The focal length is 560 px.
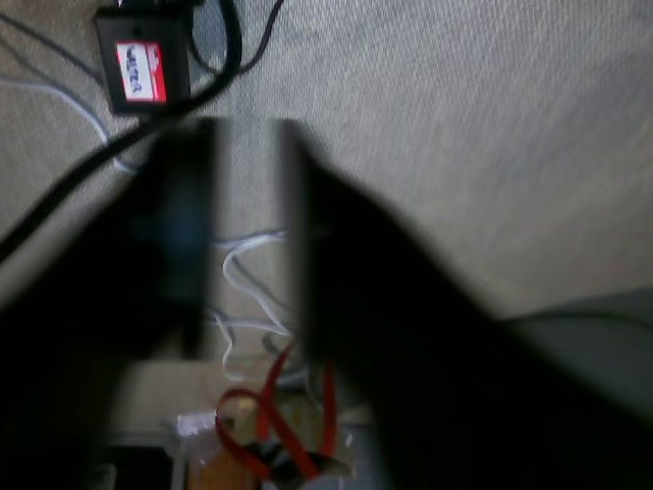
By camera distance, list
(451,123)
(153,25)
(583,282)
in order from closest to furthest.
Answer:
(153,25), (451,123), (583,282)

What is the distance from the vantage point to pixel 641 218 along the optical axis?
3.192 feet

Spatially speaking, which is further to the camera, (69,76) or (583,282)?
(583,282)

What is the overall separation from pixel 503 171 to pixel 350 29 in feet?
1.10

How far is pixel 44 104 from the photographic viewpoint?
0.68m

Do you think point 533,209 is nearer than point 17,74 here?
No

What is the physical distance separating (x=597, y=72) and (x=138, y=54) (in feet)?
1.91

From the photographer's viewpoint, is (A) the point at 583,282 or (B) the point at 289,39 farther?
(A) the point at 583,282

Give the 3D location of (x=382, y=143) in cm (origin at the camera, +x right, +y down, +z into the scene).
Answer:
(7.6, -14.6, 80.9)

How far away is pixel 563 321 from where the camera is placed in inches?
45.84

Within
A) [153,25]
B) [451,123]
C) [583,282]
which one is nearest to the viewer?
[153,25]

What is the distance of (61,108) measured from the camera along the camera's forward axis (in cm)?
68.4

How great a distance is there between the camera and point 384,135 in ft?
2.63

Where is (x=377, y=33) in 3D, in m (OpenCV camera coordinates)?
(0.061, -0.262, 0.688)

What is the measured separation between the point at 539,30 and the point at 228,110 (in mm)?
399

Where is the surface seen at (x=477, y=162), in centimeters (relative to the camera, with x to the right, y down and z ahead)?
(21.5, -12.3, 85.3)

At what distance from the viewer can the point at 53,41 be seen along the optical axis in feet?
2.03

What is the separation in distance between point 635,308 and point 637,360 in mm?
103

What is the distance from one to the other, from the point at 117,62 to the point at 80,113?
0.423 feet

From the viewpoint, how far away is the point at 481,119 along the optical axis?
79.8 centimetres

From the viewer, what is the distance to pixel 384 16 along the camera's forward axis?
67.4 centimetres

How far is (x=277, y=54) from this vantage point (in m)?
0.69

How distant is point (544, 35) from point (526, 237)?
365mm
